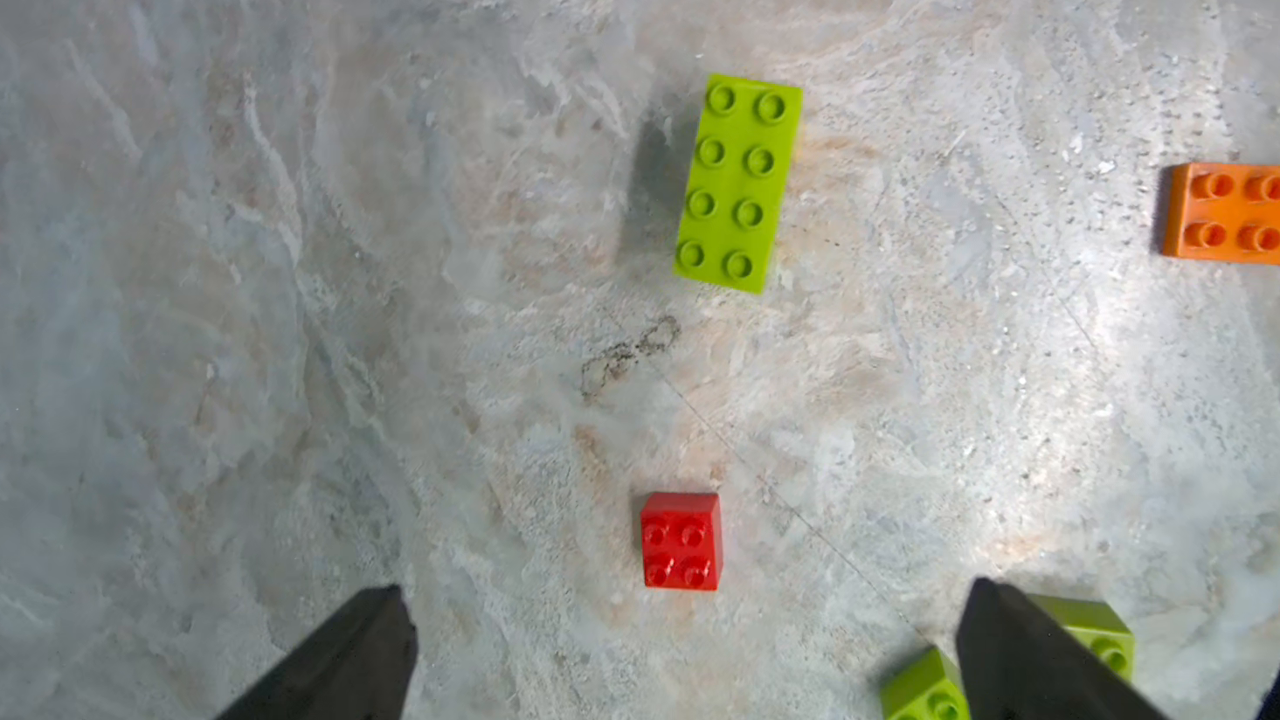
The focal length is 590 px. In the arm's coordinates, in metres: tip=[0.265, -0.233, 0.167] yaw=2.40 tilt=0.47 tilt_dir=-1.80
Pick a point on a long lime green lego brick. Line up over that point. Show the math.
Long lime green lego brick: at (752, 114)
Spot straight below the gripper: (772, 377)
Error right in the picture ≈ -0.002 m
Error up in the picture ≈ 0.094 m
Picture right, in the arm's axes = (cos(yaw), sin(yaw)) = (cos(2.40), sin(2.40)) = (-0.737, 0.675)
Picture up, in the arm's axes = (-sin(yaw), cos(yaw)) = (-0.675, -0.737)
Move = error right × picture right + error up × picture up = -0.002 × (-0.737, 0.675) + 0.094 × (-0.675, -0.737) = (-0.062, -0.071) m
Target = tip + move = (0.265, -0.233) + (-0.062, -0.071) = (0.203, -0.304) m
Distance to move = √((-0.062)² + (-0.071)²) = 0.094 m
Lined up before the move (within 0.02 m)? 0.094 ≥ 0.02, so no
